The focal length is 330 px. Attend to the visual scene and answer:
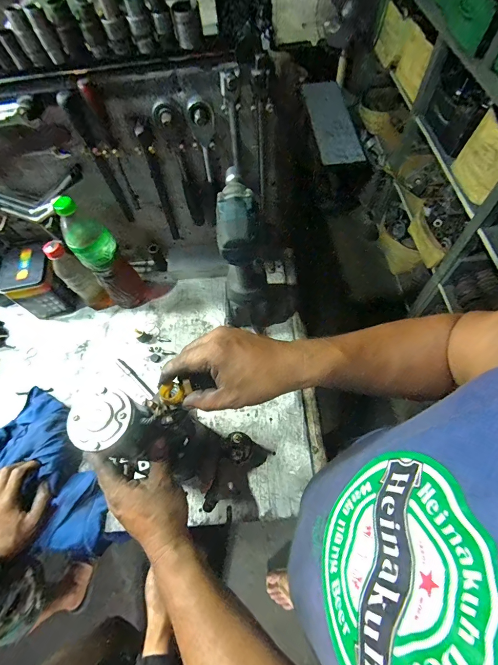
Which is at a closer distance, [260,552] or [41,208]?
[41,208]

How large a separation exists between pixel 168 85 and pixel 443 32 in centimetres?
125.2

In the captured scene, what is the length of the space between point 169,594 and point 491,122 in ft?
4.596

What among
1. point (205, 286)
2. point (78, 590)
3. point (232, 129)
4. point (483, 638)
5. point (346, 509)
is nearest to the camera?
point (483, 638)

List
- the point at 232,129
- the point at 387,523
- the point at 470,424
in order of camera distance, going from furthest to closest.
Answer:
the point at 232,129 > the point at 387,523 > the point at 470,424

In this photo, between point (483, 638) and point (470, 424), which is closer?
point (483, 638)

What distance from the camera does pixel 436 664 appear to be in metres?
0.192

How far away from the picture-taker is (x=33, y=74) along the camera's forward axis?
45.2 centimetres

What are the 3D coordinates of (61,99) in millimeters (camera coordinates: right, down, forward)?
(-268, -332, 469)

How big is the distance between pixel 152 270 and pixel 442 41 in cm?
134.6

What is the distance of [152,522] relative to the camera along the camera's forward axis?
381mm

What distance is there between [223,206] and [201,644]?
0.515m

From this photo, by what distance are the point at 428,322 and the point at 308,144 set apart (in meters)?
1.683

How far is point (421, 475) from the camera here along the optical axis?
0.848 feet

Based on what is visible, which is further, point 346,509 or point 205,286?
point 205,286

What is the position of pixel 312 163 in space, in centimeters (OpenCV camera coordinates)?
(35.1, -92.6, 180.4)

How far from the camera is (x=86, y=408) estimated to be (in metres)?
0.367

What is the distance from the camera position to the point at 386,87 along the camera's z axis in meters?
2.031

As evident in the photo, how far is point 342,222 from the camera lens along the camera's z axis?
1.805 metres

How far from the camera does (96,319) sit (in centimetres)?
76.1

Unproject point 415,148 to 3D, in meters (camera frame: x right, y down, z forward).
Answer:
(0.801, -0.888, 1.580)

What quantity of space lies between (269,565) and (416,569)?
127.3 cm

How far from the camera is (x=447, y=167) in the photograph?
51.31 inches
